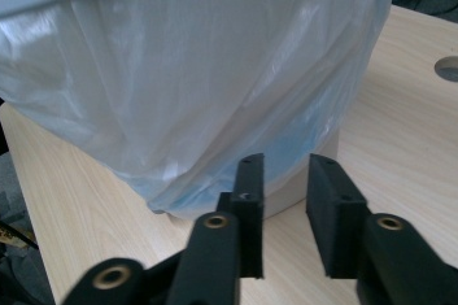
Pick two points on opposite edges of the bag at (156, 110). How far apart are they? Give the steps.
True size ~ 18.1 cm
Edge pixels: (17, 110), (345, 110)
Apparent size = 345 - 17 = 328 px
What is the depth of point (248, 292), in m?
0.255
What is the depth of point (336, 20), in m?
0.131
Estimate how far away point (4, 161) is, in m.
1.468
